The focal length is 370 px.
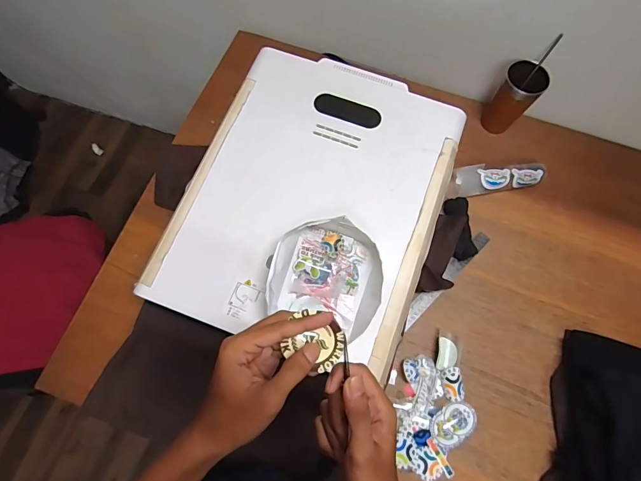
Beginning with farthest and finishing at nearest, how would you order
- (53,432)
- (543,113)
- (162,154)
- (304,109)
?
(162,154), (53,432), (543,113), (304,109)

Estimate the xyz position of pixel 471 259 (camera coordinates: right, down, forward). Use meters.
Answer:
(0.309, 0.039, 0.761)

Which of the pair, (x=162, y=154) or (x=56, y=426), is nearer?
(x=56, y=426)

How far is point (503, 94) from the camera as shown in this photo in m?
0.780

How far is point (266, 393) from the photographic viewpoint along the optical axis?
0.311 meters

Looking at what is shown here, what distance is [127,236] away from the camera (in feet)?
2.474

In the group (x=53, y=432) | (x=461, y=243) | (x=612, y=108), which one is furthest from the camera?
(x=53, y=432)

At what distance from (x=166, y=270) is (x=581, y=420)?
2.367 ft

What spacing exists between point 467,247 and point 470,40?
0.435 metres

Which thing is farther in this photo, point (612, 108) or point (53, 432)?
point (53, 432)

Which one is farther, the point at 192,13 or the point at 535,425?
the point at 192,13

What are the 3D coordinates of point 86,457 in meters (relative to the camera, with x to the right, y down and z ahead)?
(-0.823, 0.762, 1.311)

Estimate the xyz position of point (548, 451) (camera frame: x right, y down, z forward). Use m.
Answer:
(0.400, 0.369, 0.652)

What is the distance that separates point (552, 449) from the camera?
0.652m

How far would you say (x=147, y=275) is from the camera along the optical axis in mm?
571

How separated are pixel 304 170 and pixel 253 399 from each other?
414mm

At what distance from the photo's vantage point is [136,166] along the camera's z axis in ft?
5.529

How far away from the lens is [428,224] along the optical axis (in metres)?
0.609

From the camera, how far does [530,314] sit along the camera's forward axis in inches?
28.74

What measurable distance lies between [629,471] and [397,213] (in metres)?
0.499

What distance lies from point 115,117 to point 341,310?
5.836ft

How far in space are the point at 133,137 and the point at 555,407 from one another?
72.37 inches

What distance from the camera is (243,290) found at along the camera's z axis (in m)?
0.565
